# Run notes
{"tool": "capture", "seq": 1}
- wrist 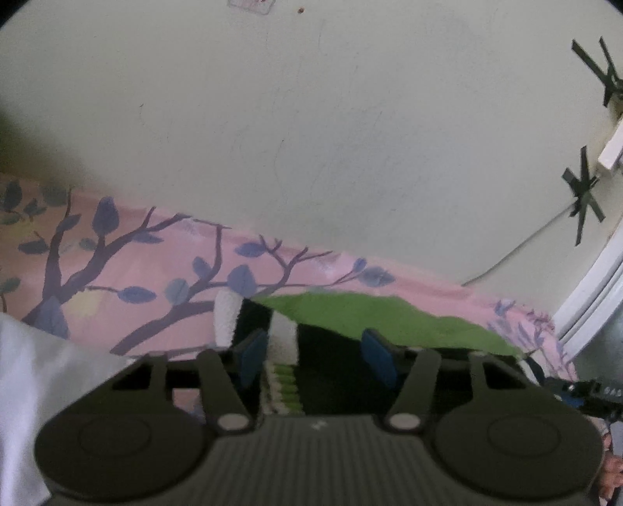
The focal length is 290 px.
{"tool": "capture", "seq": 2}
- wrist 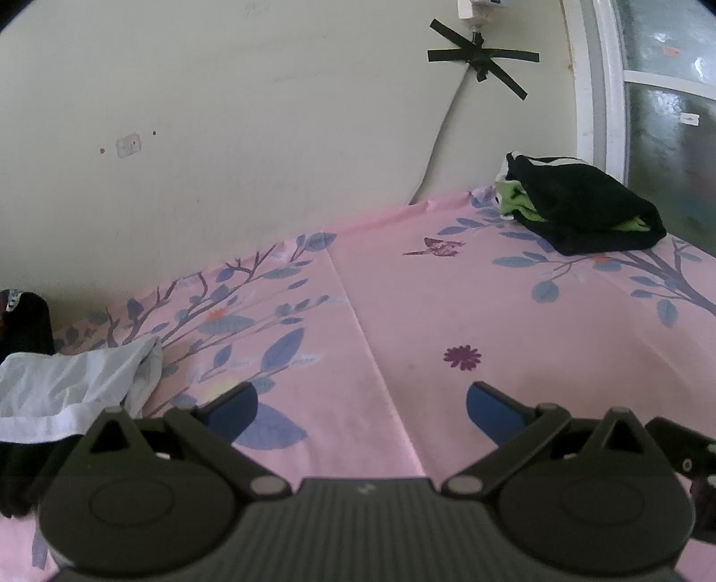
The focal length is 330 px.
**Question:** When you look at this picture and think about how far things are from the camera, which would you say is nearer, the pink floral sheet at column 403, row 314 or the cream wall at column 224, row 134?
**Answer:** pink floral sheet

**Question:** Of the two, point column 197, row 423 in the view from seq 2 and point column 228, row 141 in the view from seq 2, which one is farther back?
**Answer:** point column 228, row 141 in the view from seq 2

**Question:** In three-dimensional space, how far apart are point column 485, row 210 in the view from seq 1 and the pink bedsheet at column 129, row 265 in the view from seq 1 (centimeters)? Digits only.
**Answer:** 37.3

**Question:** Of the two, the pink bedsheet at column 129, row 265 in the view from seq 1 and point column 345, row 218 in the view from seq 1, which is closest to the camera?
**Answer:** pink bedsheet at column 129, row 265 in the view from seq 1

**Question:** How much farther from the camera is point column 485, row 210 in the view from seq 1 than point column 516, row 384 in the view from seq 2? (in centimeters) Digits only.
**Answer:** 11.0

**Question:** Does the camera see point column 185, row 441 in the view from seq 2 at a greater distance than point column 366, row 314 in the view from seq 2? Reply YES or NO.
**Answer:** NO.

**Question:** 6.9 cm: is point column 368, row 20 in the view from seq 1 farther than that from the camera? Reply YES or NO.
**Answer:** YES.

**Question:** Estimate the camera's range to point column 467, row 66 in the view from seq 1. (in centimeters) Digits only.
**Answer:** 19.8

